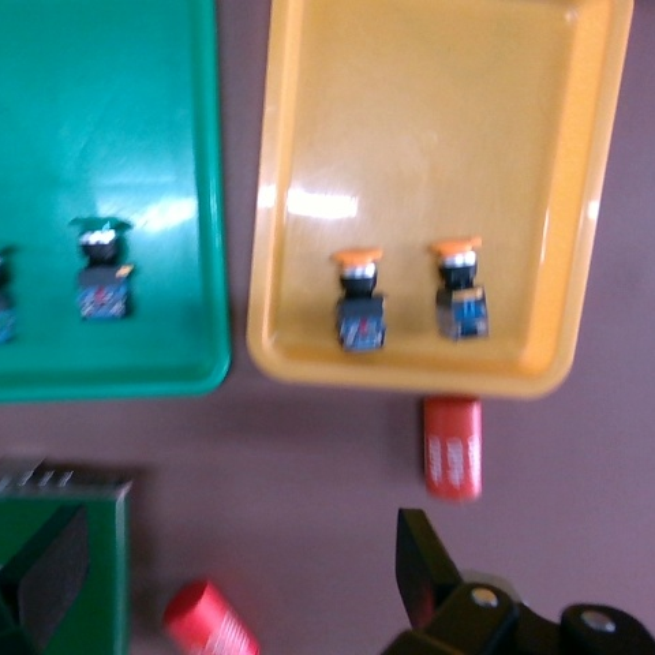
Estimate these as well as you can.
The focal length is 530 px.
| Gripper-view vertical move to the green tray near column 25, row 116 | up |
| the yellow tray near column 425, row 122 separation from fingertips | 36 centimeters |
| fingertip plane to the green tray near column 25, row 116 | 27 centimeters |
